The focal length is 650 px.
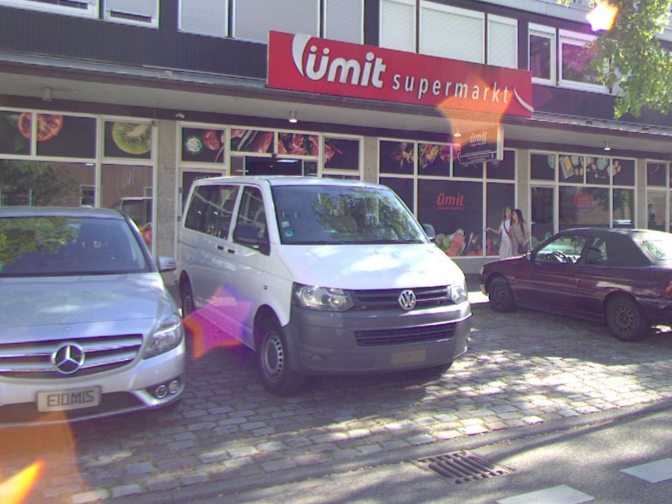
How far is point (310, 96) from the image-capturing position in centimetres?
1190

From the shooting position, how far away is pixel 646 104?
35.0 feet

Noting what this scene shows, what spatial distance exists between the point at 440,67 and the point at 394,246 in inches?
316

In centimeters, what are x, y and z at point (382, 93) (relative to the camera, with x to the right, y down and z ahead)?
(93, -302, 1259)

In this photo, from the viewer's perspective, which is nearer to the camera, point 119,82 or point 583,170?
point 119,82

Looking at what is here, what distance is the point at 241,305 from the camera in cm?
638

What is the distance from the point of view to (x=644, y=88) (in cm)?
929

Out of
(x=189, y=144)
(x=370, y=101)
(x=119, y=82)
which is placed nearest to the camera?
(x=119, y=82)

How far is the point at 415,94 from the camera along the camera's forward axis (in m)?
12.9

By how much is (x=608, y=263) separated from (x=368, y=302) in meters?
4.54

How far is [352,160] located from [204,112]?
11.4 ft

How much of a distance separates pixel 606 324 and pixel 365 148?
7.75 meters

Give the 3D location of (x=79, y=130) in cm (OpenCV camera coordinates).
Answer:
(-481, -221, 1238)

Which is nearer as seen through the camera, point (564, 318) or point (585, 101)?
point (564, 318)

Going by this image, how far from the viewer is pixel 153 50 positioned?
12792 mm

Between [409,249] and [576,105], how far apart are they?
13.6 m

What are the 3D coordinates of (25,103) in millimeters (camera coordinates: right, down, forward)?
(-5604, -2603, 11928)

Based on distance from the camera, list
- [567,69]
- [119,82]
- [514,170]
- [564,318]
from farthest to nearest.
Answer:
[567,69], [514,170], [119,82], [564,318]

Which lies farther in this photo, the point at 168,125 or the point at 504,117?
the point at 504,117

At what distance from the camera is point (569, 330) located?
8.88 m

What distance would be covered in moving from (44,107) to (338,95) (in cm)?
539

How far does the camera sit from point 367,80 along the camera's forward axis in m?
12.5

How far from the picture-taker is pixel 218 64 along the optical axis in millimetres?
13311
